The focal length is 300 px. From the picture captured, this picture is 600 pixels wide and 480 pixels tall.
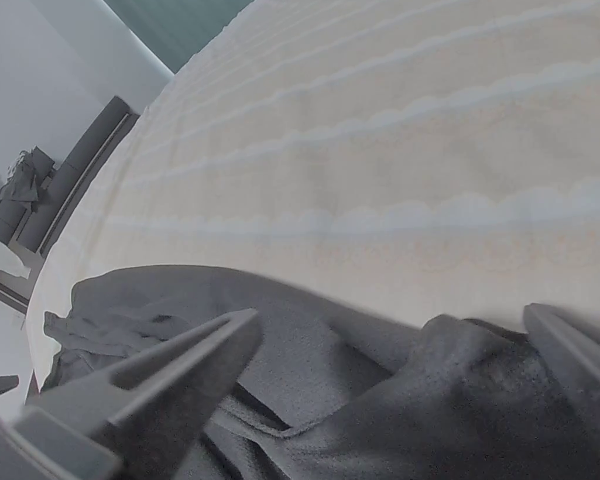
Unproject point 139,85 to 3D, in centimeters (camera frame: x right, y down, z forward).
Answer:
(-129.8, -108.3, 209.2)

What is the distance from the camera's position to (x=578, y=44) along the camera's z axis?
0.320ft

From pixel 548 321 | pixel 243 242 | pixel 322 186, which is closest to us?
pixel 548 321

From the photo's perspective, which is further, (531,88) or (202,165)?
(202,165)

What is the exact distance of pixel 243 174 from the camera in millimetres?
263

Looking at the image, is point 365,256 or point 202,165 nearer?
point 365,256

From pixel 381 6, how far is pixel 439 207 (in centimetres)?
29.6

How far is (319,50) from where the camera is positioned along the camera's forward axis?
0.30 m

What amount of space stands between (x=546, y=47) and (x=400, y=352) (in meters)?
0.18

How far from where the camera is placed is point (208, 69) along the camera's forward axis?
674 millimetres

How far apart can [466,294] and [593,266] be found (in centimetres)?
4.8

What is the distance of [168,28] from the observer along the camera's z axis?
1.82m

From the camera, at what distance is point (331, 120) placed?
8.50 inches

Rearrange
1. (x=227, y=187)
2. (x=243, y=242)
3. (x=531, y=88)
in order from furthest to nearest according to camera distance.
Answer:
(x=227, y=187), (x=243, y=242), (x=531, y=88)

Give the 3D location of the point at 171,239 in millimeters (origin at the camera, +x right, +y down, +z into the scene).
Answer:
(-124, 3, 298)

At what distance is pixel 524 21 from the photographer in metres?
0.13

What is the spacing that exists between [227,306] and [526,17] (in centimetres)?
26.3

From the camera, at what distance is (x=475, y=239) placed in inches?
4.32

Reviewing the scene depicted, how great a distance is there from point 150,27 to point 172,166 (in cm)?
222.9

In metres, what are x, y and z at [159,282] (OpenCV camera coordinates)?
(-0.104, 0.034, 0.230)

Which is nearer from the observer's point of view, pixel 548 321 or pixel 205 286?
pixel 548 321

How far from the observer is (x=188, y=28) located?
1.79 metres

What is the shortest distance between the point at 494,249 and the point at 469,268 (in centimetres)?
1.3
